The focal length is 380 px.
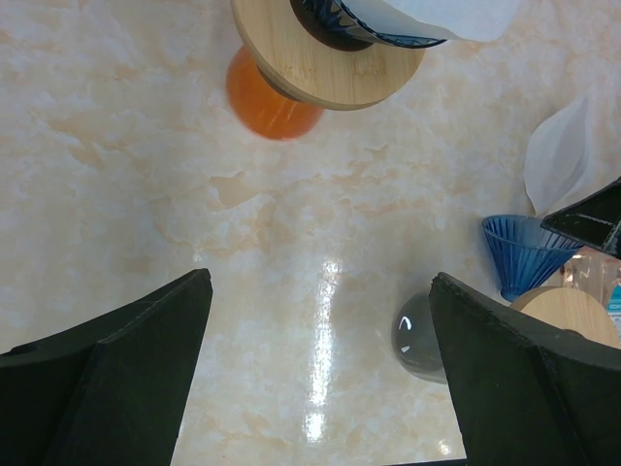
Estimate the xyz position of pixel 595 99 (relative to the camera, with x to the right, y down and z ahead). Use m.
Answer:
(0.367, -0.176, 0.491)

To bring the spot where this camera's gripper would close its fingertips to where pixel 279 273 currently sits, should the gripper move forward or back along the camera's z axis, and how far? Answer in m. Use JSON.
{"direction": "forward", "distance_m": 0.189}

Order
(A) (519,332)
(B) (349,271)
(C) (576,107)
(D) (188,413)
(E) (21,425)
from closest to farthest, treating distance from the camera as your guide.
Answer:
(E) (21,425) → (A) (519,332) → (D) (188,413) → (B) (349,271) → (C) (576,107)

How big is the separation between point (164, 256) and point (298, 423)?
0.619 feet

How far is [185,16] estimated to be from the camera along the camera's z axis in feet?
1.043

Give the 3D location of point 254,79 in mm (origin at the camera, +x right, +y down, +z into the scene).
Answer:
(-49, -125, 307)

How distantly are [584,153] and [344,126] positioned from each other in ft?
1.104

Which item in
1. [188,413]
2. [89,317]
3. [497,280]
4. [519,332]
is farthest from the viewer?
[497,280]

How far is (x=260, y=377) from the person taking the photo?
0.329 meters

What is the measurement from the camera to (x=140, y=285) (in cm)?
29.9

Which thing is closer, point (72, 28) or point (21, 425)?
point (21, 425)

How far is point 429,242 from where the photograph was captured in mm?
394

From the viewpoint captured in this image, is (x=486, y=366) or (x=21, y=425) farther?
(x=486, y=366)

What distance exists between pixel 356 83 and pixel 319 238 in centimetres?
16.7

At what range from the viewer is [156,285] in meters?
0.303

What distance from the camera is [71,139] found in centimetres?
28.6

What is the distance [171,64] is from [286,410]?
31.3 centimetres

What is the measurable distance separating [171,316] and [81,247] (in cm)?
22.1

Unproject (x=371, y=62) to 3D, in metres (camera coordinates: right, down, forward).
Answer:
(0.032, -0.098, 0.216)

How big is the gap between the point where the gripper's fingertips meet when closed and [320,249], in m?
0.203

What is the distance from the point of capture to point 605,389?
0.057 meters

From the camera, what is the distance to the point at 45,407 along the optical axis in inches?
2.43

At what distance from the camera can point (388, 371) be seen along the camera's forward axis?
0.372 m

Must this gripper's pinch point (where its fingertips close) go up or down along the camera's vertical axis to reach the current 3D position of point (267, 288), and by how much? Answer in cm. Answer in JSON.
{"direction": "down", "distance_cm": 2.9}

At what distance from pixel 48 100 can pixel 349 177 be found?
0.253m

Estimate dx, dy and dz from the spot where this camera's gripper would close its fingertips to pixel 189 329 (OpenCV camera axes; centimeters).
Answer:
(-4.3, 1.3, -2.2)

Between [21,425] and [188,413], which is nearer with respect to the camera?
[21,425]
